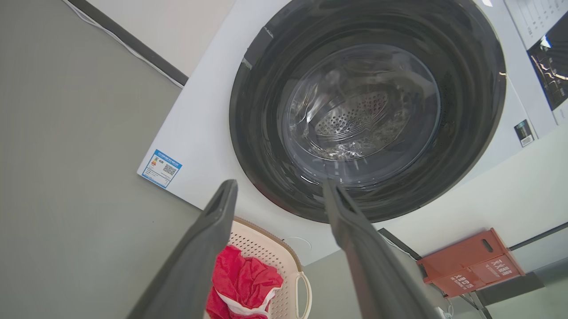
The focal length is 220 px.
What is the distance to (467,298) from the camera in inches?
74.36

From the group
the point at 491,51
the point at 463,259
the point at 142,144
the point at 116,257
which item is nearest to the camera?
the point at 491,51

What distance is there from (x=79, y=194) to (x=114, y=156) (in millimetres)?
137

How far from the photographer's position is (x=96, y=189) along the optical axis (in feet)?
1.628

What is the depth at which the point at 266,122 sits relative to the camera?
1.493 feet

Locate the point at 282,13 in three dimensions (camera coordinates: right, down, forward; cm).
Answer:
(0.0, -23.3, 32.5)

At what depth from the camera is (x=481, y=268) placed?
1.504m

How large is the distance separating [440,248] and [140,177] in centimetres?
199.6

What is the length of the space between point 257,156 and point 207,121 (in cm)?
12.7

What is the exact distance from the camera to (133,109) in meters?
0.700

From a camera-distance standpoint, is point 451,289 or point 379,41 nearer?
point 379,41

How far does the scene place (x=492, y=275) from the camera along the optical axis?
5.054ft

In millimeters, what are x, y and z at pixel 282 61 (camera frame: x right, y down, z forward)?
(0, -184, 374)

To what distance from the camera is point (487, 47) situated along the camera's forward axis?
12.95 inches

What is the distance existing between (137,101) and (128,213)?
0.414 m

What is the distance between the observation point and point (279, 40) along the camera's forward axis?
1.132ft

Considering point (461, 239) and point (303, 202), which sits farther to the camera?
point (461, 239)

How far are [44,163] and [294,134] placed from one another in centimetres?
54.5

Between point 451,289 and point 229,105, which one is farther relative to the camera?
point 451,289

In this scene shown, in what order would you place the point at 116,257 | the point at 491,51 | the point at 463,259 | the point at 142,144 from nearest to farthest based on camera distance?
the point at 491,51 → the point at 116,257 → the point at 142,144 → the point at 463,259

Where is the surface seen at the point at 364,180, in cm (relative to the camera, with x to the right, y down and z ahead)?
(21.1, 3.1, 56.1)

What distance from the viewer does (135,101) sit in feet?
2.373

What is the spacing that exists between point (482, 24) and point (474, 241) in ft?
5.908
